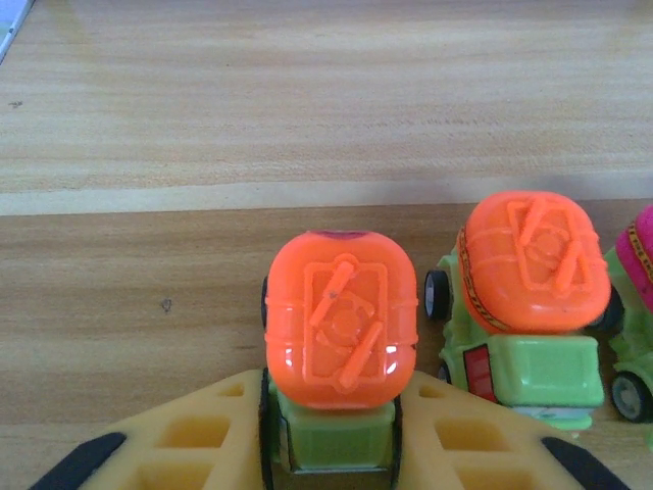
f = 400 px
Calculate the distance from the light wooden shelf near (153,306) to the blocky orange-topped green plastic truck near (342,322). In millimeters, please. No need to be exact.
about 69 mm
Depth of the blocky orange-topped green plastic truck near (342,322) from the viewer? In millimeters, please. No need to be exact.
about 63 mm
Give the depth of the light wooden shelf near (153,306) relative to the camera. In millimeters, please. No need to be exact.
about 110 mm
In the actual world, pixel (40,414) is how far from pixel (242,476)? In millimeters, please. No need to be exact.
about 72 mm
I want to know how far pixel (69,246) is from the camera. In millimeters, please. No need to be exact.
about 119 mm
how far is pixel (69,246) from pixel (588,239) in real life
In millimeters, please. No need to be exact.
about 135 mm
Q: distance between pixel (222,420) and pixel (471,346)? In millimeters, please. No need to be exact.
about 53 mm
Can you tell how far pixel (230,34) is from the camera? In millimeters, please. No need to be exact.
about 167 mm
